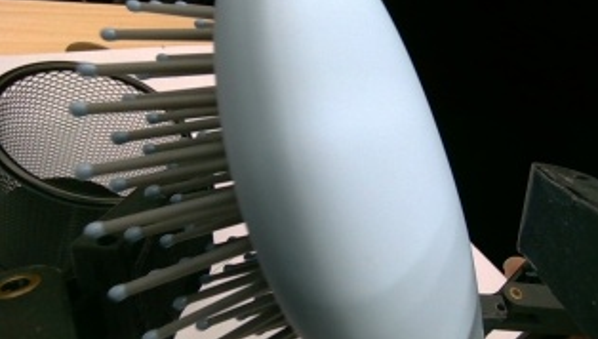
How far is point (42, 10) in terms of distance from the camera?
0.422 meters

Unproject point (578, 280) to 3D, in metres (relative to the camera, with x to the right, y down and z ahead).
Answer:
(0.052, 0.021, 0.071)

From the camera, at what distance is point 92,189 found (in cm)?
26.5

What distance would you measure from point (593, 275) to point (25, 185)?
0.192 meters

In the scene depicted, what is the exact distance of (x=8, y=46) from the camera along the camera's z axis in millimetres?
371

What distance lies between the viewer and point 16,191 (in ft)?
0.607

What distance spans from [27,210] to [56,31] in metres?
0.286

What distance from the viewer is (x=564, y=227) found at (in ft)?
0.242

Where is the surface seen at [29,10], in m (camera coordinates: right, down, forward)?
(-0.247, -0.147, 0.413)

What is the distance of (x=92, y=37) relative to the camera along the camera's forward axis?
43.2 cm

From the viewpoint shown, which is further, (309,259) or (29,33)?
(29,33)

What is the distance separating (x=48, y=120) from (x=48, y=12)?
0.807 ft

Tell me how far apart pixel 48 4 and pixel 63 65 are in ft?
0.879

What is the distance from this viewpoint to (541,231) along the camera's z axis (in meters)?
0.081

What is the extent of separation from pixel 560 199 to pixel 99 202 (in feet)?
0.563

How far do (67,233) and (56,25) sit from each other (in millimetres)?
299

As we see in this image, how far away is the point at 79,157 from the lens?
0.873 feet

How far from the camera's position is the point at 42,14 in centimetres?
41.9

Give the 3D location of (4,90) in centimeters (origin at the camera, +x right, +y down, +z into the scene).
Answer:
(-12.8, -3.4, 19.5)
